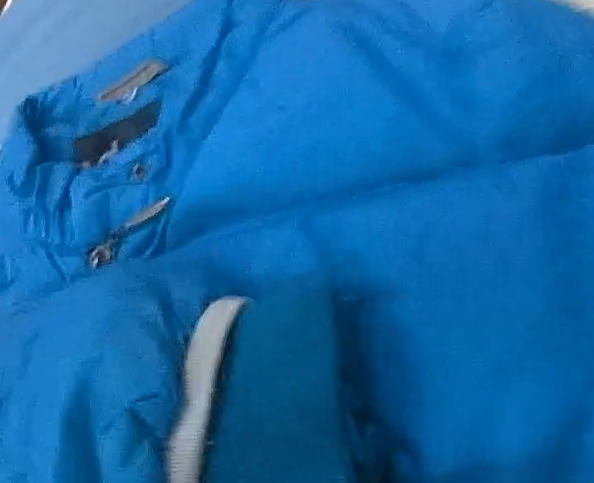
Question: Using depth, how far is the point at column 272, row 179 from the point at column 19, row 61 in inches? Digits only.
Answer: 13.8

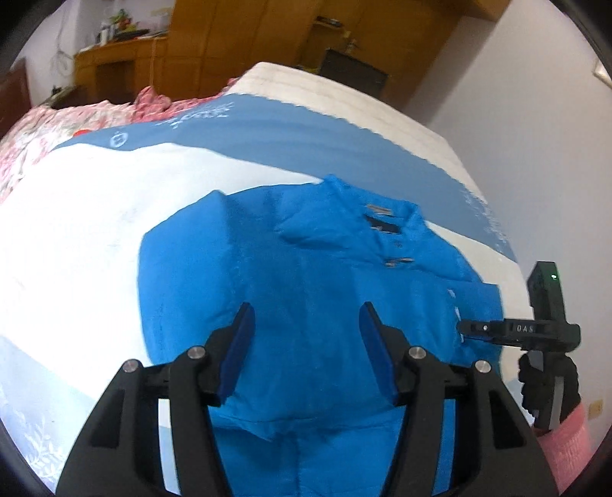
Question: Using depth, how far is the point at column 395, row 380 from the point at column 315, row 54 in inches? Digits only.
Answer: 86.3

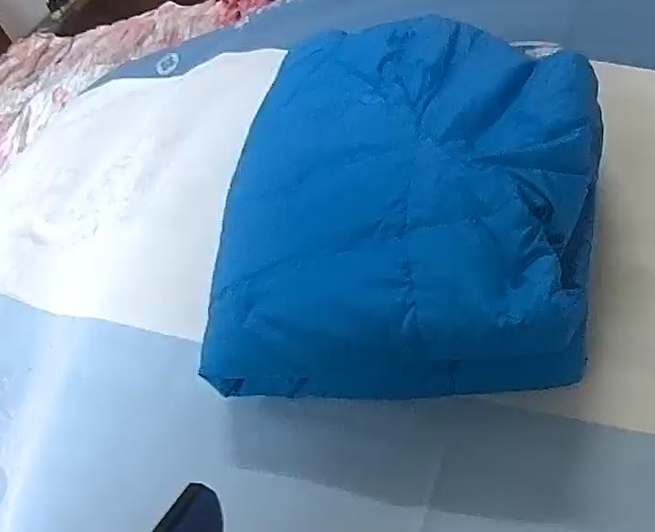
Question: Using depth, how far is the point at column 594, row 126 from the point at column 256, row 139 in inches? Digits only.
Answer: 9.3

